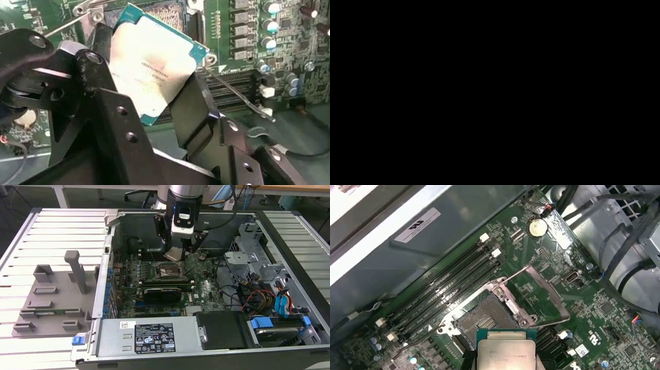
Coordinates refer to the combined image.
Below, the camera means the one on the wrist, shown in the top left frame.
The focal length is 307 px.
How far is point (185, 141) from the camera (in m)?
0.13
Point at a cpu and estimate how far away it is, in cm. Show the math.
Pixel: (155, 70)
Edges: (112, 36), (180, 89)
Size in pixels = √((180 - 112)² + (89 - 36)²) = 86 px
Real size ≈ 4.3 cm
Distance from the camera = focal length × real size / size in pixels = 307 × 4.3 / 86 = 15.3 cm
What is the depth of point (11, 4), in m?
0.22
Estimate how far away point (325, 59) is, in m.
0.25
